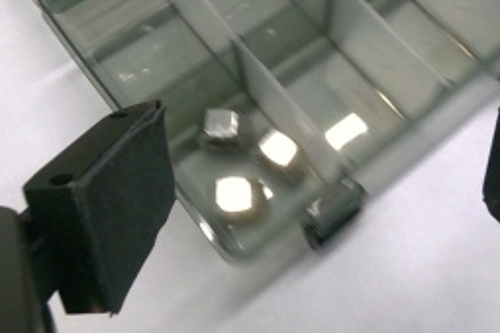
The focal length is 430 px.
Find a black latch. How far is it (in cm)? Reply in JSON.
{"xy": [334, 218], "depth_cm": 15.8}
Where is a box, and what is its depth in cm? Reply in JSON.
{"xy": [302, 42], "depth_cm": 19.7}
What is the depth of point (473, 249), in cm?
17.8
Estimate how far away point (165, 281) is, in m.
0.171
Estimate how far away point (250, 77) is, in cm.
17.6
